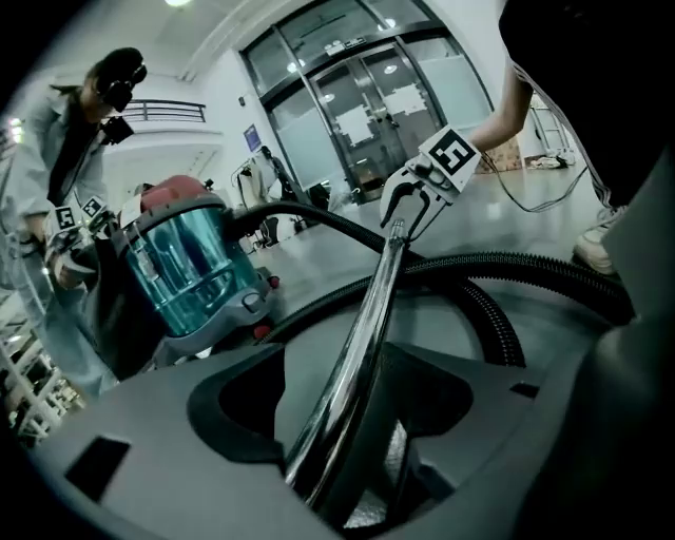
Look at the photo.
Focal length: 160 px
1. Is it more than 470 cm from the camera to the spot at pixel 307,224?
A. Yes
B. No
B. No
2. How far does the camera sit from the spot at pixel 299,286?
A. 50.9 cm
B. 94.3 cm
A. 50.9 cm
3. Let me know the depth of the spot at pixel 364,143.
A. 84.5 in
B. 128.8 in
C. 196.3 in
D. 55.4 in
A. 84.5 in
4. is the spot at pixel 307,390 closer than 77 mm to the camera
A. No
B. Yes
A. No
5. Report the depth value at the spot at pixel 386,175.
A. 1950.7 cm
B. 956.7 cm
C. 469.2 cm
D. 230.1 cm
D. 230.1 cm
